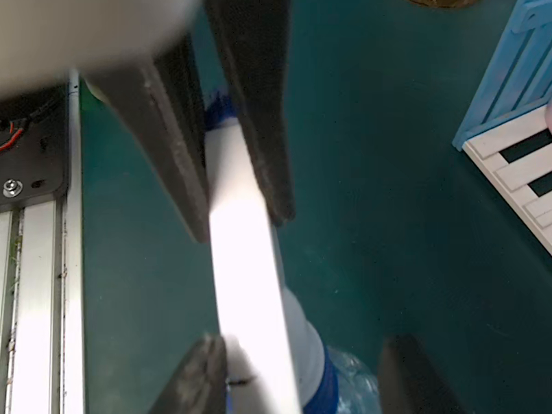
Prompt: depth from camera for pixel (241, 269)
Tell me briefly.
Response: Depth: 0.116m.

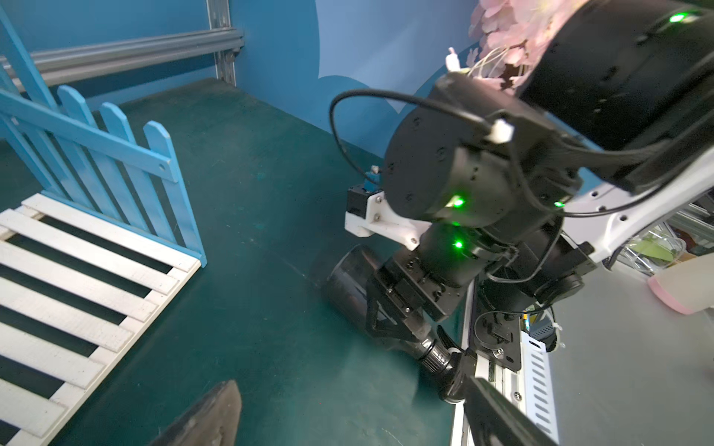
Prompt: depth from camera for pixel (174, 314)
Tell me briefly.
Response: Depth: 0.266m.

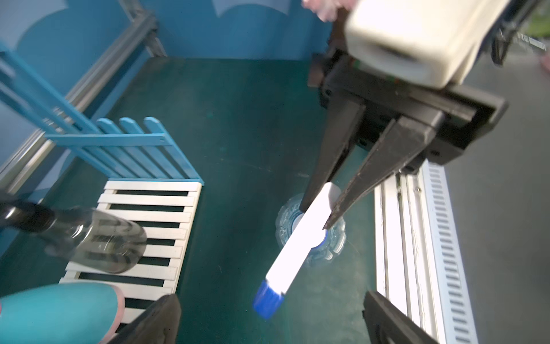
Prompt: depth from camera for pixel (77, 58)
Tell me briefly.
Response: Depth: 0.475m.

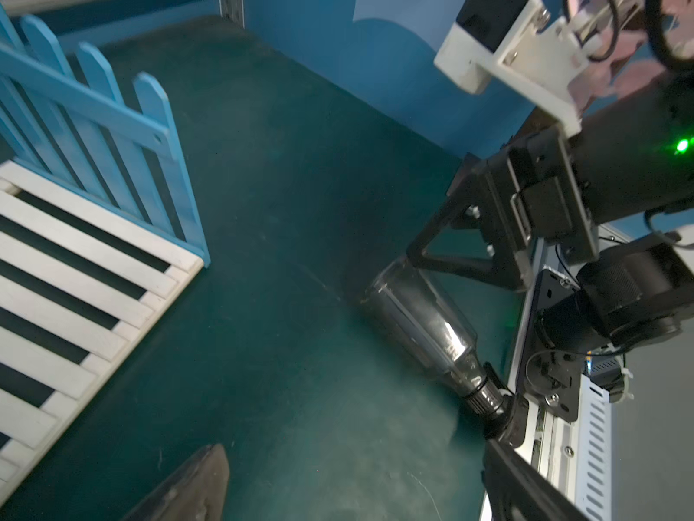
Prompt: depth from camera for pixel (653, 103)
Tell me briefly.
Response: Depth: 0.142m.

